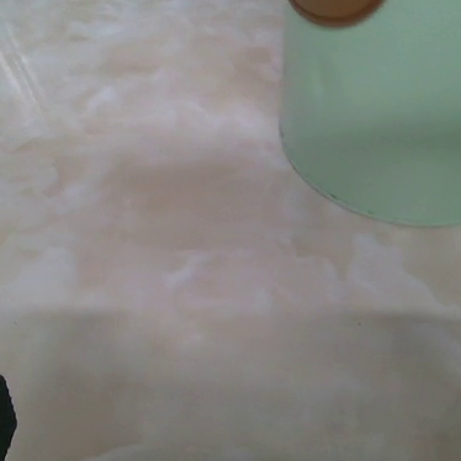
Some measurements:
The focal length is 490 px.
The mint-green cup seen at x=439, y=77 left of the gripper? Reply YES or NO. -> NO
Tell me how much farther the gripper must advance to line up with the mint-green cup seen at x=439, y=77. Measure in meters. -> 0.063
